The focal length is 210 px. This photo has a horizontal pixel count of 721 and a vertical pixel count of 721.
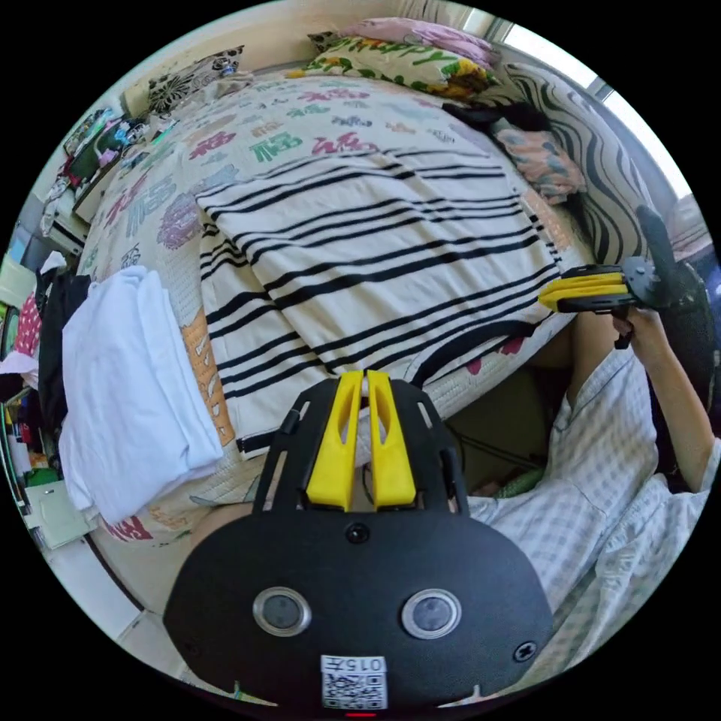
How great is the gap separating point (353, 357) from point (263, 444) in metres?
0.136

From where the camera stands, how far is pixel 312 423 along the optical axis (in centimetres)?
8.5

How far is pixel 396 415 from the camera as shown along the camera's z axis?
89mm

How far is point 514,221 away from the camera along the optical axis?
264 mm

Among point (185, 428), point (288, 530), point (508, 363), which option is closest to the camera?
point (288, 530)

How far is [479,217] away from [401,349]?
26.5cm

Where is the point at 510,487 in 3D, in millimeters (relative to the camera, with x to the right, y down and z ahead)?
(225, 181, 244)

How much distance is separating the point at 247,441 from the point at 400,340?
0.662 feet

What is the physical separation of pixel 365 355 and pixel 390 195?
0.222 m

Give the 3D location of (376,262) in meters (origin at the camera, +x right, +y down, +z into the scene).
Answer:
(0.016, -0.120, 0.223)

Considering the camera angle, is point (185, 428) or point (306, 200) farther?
point (306, 200)

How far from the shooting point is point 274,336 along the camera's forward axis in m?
0.213

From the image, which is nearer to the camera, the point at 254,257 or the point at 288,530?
the point at 288,530

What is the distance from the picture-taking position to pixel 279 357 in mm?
214

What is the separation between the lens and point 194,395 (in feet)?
0.570

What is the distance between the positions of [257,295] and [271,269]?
0.032 metres

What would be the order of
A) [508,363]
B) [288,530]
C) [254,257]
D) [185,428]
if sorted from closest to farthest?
[288,530] → [185,428] → [254,257] → [508,363]

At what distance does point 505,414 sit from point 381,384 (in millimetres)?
1000

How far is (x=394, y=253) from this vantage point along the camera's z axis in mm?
228

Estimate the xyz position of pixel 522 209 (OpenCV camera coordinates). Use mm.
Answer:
(313, -311, 268)

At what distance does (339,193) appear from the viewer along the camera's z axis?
0.716ft

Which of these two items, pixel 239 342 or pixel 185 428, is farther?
pixel 239 342

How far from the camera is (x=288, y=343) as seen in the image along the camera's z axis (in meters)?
0.214
